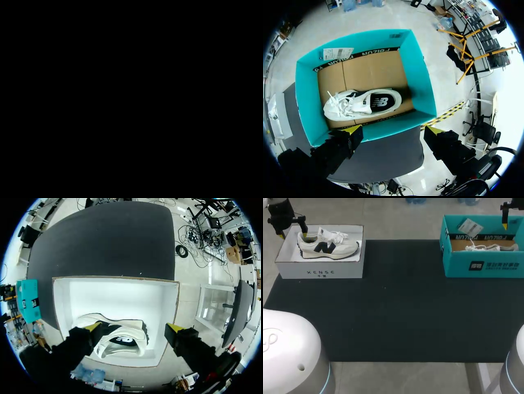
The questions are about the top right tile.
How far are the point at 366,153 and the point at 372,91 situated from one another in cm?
29.7

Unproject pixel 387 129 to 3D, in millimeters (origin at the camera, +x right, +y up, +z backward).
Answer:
(-17, -90, -224)

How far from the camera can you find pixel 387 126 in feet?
0.81

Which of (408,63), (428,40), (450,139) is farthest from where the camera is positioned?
(428,40)

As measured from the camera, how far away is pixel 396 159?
35.6cm

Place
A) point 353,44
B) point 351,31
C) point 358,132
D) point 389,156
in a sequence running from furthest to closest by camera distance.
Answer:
1. point 351,31
2. point 389,156
3. point 353,44
4. point 358,132

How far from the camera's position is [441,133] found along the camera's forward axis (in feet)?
0.25

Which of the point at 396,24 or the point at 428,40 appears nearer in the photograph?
the point at 396,24

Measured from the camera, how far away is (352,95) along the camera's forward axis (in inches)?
9.83

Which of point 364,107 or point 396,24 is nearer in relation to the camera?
point 364,107

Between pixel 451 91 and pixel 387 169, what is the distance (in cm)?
165.0

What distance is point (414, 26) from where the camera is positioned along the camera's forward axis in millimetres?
1256

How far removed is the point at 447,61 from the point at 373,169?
194.5 cm

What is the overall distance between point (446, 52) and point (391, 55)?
1.73m

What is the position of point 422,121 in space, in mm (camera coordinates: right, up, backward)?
(75, -68, -215)

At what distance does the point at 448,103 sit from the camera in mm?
1382

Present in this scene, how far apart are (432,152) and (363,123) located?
63.98 inches

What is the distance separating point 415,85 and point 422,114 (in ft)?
0.33

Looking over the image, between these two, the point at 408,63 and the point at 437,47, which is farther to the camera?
the point at 437,47

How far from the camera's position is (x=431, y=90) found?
21.7 centimetres

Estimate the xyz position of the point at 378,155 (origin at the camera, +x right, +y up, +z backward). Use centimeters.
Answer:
(-7.2, -28.3, -33.7)

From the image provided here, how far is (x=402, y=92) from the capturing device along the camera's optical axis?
35.6 cm

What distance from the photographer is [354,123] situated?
0.31m
